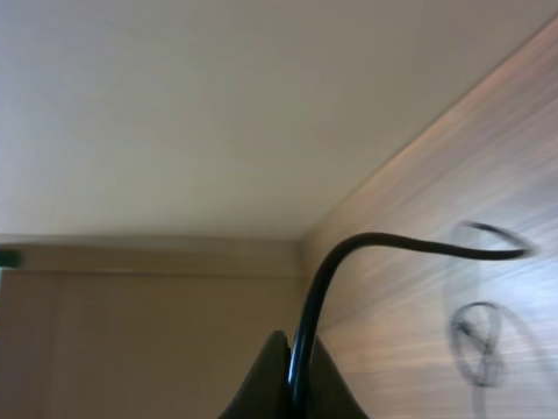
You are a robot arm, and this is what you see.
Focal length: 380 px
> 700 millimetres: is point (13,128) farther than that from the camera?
no
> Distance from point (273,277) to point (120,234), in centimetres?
about 42.2 centimetres
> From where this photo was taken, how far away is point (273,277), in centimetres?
about 107.9 centimetres
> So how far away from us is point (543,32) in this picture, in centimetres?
about 46.2 centimetres
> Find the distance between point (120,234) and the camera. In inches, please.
about 38.0 inches
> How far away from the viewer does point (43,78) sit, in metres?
about 0.477 metres
